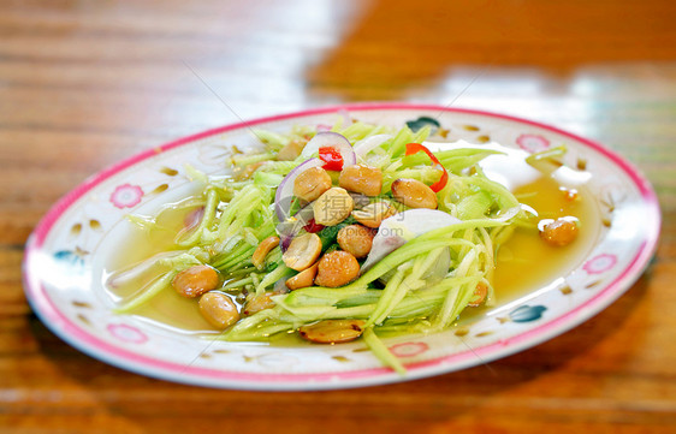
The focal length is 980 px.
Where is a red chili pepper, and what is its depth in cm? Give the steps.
Pixel: (434, 160)
Edge pixels: (414, 143), (445, 185)
Size in the image = sqrt((445 - 414)^2 + (185 - 143)^2) = 52 px
Real size: about 2.2 cm
Depth = focal length * real size / size in the image = 980 * 2.2 / 52 = 41.5 cm
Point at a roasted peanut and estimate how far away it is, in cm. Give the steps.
Pixel: (332, 331)
Edge pixels: (298, 333), (362, 328)
Size in the image = sqrt((362 - 298)^2 + (333 - 328)^2) = 64 px
Real size: about 2.3 cm
Depth = focal length * real size / size in the image = 980 * 2.3 / 64 = 35.2 cm
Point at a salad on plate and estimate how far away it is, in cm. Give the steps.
Pixel: (341, 236)
Edge pixels: (110, 275), (575, 196)
Size in the image = sqrt((575 - 110)^2 + (275 - 196)^2) = 472 px
Real size: about 18.3 cm
Depth = focal length * real size / size in the image = 980 * 18.3 / 472 = 38.0 cm
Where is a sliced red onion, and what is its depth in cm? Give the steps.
Pixel: (404, 231)
Edge pixels: (361, 267), (442, 210)
Size in the image = sqrt((442 - 361)^2 + (267 - 210)^2) = 99 px
Real size: about 3.7 cm
Depth = focal length * real size / size in the image = 980 * 3.7 / 99 = 36.6 cm
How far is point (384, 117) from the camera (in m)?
0.493
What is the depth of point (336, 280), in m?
0.358
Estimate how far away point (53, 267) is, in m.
0.375
